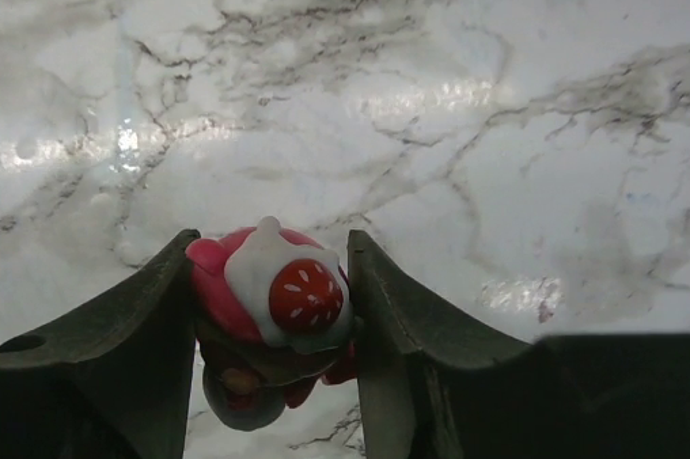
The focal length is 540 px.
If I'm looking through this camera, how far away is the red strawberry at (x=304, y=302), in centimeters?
11.3 cm.

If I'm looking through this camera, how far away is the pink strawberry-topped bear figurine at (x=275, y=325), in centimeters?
11.5 cm.

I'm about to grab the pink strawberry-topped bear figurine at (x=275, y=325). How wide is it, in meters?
0.037 m.

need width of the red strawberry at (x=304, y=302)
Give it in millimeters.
16 mm.

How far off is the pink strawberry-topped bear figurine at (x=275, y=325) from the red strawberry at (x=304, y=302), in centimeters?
0.9 cm.

